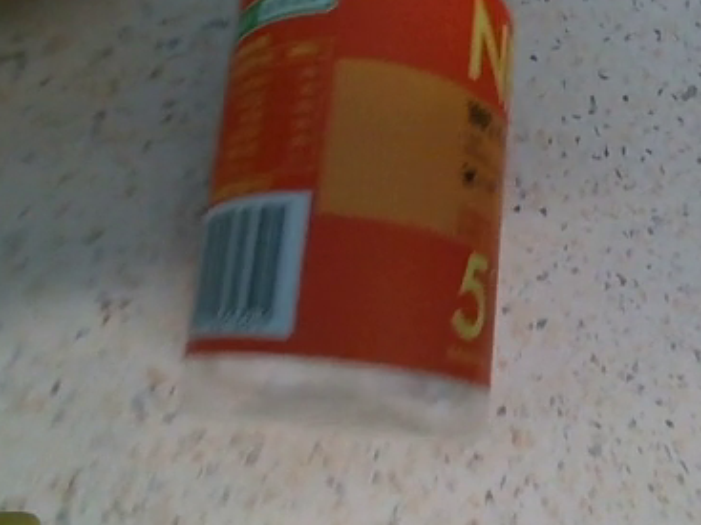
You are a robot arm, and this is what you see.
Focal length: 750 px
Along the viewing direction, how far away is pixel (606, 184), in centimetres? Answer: 21.2
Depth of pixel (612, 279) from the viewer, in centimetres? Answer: 20.9
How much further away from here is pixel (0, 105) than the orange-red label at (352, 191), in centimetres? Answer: 4.0
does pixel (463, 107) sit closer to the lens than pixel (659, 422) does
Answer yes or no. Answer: Yes
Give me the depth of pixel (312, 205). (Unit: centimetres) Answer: 12.3
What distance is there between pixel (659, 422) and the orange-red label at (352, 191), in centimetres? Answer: 13.8
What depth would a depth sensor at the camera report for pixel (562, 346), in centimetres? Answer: 20.1
